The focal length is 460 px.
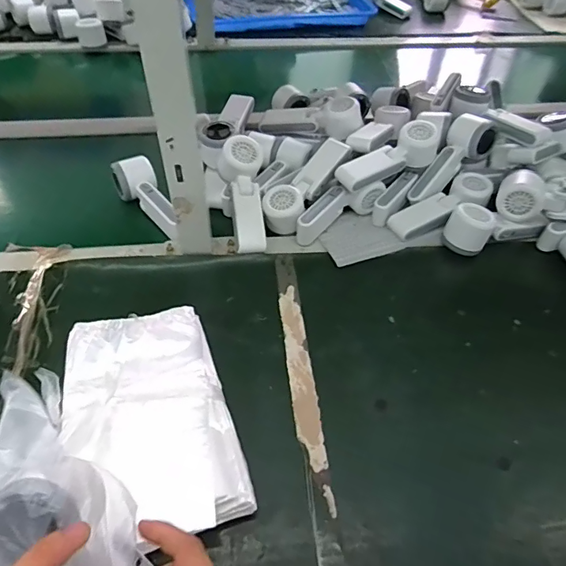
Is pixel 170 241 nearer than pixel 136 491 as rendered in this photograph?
No

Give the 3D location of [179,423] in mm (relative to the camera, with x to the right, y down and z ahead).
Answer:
(-96, 131, 427)

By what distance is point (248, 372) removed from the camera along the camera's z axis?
51.3 centimetres

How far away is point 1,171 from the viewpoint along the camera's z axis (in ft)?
6.476

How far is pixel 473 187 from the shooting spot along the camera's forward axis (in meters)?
0.669

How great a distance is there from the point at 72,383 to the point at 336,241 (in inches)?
15.01

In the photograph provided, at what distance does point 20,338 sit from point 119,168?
282 millimetres

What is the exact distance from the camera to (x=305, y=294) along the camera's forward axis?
0.590 metres

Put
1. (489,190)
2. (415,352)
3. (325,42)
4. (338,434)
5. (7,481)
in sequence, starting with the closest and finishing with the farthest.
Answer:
(7,481), (338,434), (415,352), (489,190), (325,42)

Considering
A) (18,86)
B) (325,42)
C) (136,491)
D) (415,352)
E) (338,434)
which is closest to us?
(136,491)

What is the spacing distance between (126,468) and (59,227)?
193.3cm

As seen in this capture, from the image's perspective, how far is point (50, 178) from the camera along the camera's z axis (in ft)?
6.591

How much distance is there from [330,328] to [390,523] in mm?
219

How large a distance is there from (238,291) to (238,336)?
0.064 m

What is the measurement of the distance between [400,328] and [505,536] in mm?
234

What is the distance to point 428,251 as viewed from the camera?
0.653 metres

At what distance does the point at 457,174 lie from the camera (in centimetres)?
69.6

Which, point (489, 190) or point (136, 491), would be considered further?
point (489, 190)

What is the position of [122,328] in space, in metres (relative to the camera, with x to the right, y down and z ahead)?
(-0.174, 0.049, 0.497)

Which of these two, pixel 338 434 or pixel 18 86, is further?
pixel 18 86

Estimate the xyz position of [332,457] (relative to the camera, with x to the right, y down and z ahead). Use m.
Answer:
(0.050, 0.174, 0.458)

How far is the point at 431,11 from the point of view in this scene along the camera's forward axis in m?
1.236

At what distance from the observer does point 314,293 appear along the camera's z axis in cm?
59.2
